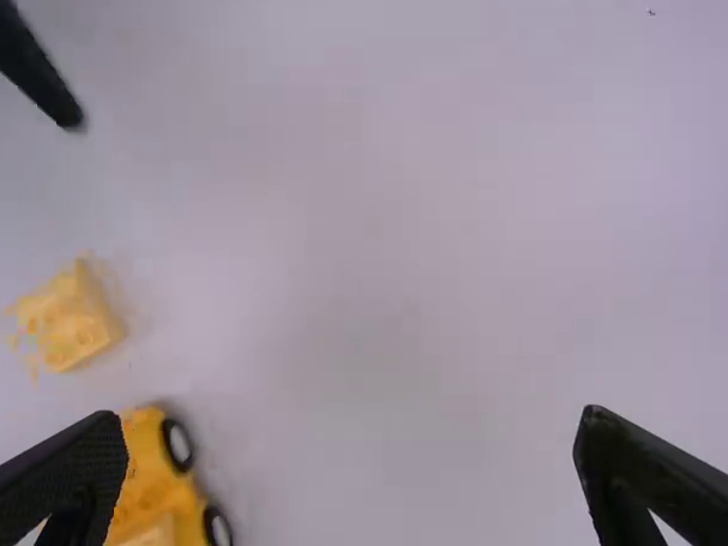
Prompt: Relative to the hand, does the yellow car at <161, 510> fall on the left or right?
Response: Left

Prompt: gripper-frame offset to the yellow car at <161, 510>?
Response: Left 8.3 cm, down 11.7 cm, forward 6.8 cm

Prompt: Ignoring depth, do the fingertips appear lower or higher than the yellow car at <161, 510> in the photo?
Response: Higher

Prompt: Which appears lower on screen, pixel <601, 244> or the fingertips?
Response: The fingertips

